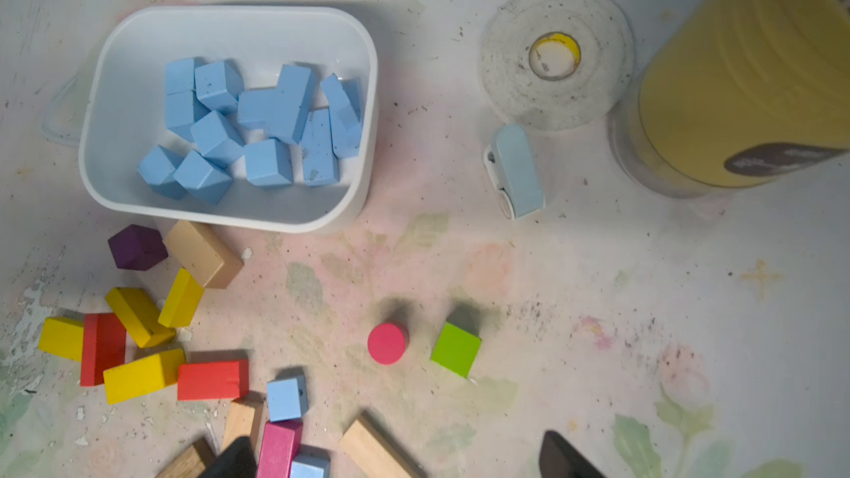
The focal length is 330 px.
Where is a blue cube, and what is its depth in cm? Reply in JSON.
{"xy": [268, 162], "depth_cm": 28.9}
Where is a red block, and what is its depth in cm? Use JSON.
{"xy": [212, 379], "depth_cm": 29.1}
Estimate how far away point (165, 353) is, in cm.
29.4
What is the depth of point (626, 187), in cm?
27.2
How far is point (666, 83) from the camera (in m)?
0.21
